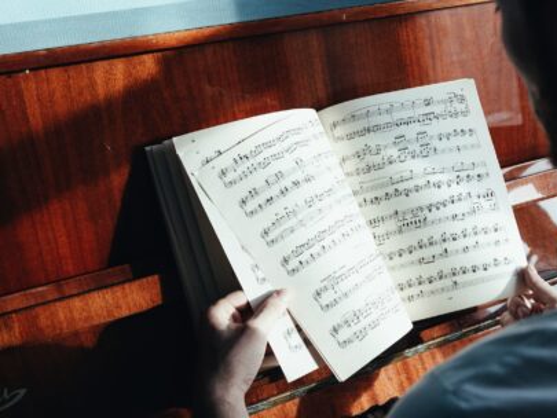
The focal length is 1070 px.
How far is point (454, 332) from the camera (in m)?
1.409
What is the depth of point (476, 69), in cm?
147.8
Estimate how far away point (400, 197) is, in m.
1.352
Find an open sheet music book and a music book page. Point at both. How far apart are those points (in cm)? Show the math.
Open sheet music book: pixel (345, 217), depth ≈ 129.7 cm
Music book page: pixel (308, 237), depth ≈ 126.8 cm
Difference across the image ≈ 4.9 cm
Depth difference = 129.7 - 126.8 = 2.9 cm
Distance = sqrt(difference across the image^2 + depth difference^2) = sqrt(4.9^2 + 2.9^2) = 5.7 cm
